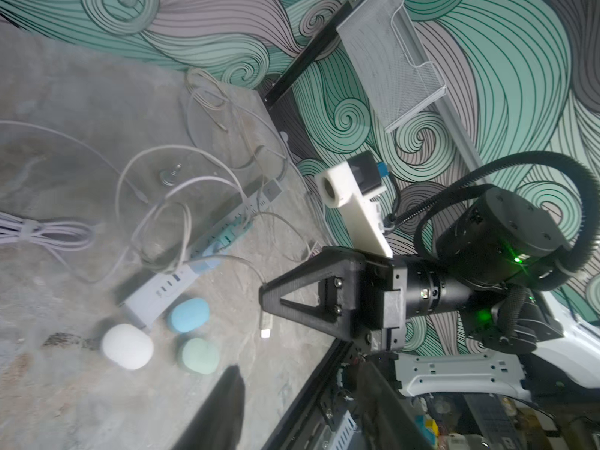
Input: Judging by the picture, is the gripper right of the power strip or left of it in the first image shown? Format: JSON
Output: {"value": "right"}
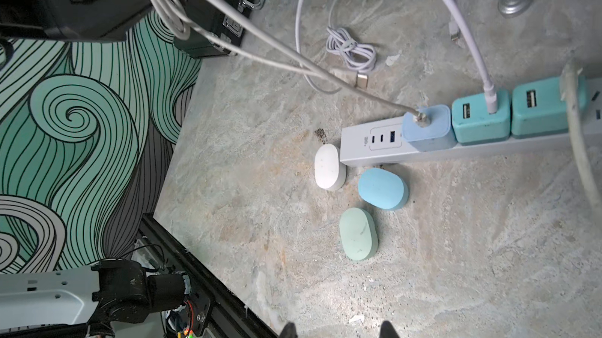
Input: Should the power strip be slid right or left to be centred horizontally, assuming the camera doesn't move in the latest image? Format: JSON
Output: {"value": "left"}
